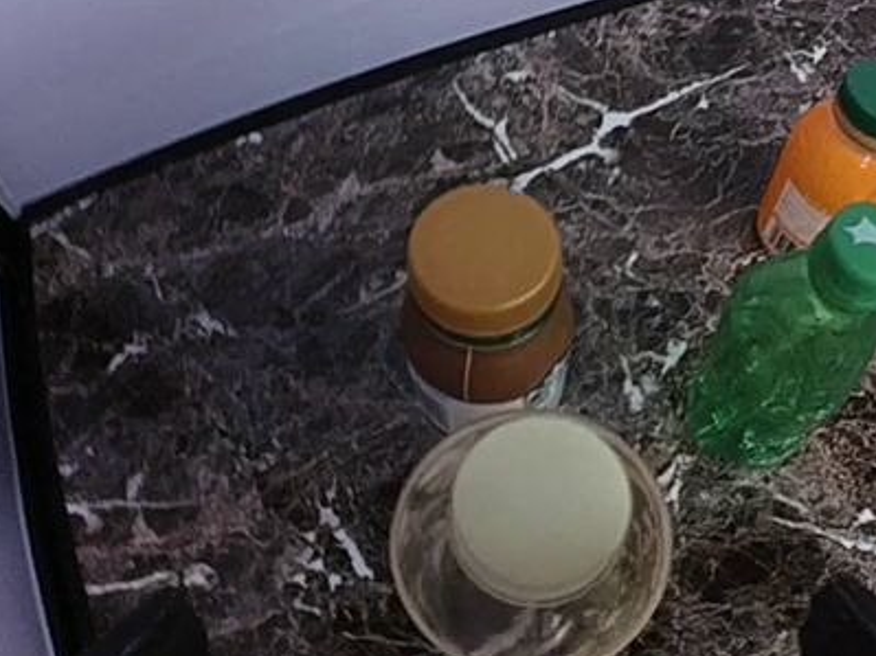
If the cap near (x=863, y=253) were moved farther out on its current side of the gripper, which way would it go in the image, right or left?
right
If you push the cap near (x=863, y=253) toward the centre of the photo, on which side of it are you, right or left?
right
If you were moving the green bottle near (x=795, y=345) instead, would you move it left or right, as the camera sees it, to put it dead centre?
left
